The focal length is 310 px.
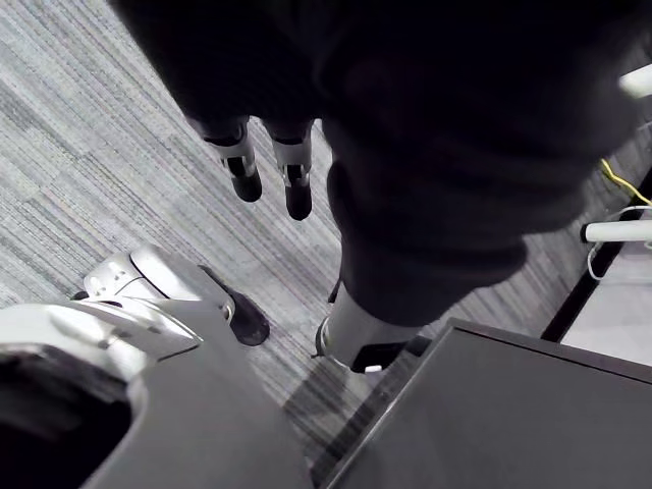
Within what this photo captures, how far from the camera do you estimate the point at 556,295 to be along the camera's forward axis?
84.9 centimetres

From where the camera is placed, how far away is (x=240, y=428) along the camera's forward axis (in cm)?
12.3

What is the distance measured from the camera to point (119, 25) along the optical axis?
50.5 centimetres

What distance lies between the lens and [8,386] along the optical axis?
0.115 metres

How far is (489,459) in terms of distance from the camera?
0.290 metres

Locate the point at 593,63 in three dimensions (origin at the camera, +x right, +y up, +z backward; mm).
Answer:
(36, 27, -42)

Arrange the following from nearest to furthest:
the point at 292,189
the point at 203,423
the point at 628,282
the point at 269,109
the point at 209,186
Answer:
the point at 269,109 < the point at 203,423 < the point at 292,189 < the point at 209,186 < the point at 628,282

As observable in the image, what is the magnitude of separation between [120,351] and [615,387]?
361 millimetres

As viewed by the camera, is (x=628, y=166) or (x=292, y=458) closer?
(x=292, y=458)

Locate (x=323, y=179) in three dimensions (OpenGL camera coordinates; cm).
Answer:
(-2.2, 15.3, -62.0)

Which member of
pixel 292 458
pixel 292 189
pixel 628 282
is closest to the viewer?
pixel 292 458

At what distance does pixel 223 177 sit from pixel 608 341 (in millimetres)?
941

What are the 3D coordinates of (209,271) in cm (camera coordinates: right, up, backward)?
(-22.9, -2.9, -56.4)

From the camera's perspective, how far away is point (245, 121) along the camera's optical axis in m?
0.134

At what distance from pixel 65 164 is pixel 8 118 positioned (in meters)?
0.102

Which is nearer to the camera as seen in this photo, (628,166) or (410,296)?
(410,296)

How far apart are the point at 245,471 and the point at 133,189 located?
21.80 inches

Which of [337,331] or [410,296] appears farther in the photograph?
[337,331]

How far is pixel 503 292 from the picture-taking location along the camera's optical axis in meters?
0.786

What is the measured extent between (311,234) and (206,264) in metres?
0.204

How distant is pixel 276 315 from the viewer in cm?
60.5

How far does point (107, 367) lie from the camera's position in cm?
11.9

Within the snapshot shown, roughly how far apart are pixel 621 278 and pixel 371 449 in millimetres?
856
